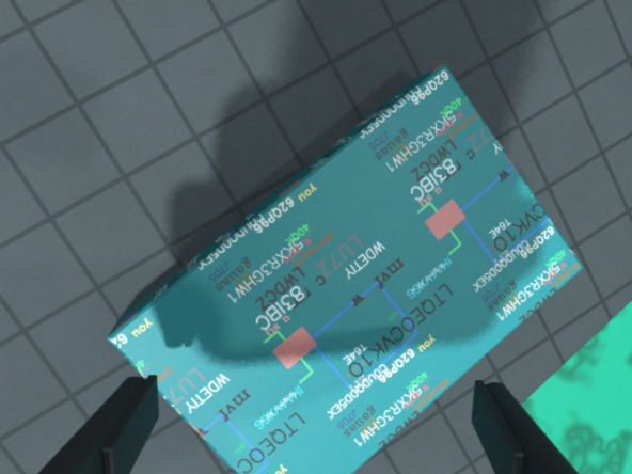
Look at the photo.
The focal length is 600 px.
What does the arm have to do, in the gripper's frame, to bring its fingertips to the box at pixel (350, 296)? 0.009 meters right / 0.011 meters up / 0.040 meters forward.
Must the jaws be moved left so they line up with the spot at pixel (487, 237)? No.
Before grasping, in my camera's picture, do I need to go up or down to point straight at the spot at pixel (306, 72)? Up.
For alignment with the spot at pixel (541, 31), what lateral step should the arm take? 0.076 meters right.
Tell me the sideways offset of the spot at pixel (306, 72) relative to the end effector. 0.003 meters left.
tcp to the spot at pixel (306, 72) along the approach axis, how far About 0.073 meters.
Determine the axial distance between the fingertips and the spot at pixel (487, 237). About 0.050 meters.
